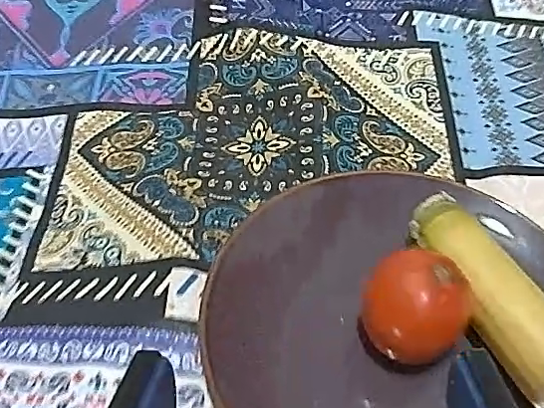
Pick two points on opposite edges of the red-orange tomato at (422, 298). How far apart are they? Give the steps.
Actual span ≈ 4.9 cm
Endpoints: (371, 349), (455, 266)
Apparent span = √((455 - 371)² + (349 - 266)²) = 118 px
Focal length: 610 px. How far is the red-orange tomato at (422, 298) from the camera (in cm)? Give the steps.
Distance from the camera = focal length · actual span / apparent span = 610 · 4.9 / 118 = 25.3 cm
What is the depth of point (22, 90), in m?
0.371
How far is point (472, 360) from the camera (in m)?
0.110
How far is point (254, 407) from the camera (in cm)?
22.9
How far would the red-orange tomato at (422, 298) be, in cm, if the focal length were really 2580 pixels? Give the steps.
Distance from the camera = focal length · actual span / apparent span = 2580 · 4.9 / 118 = 107.1 cm
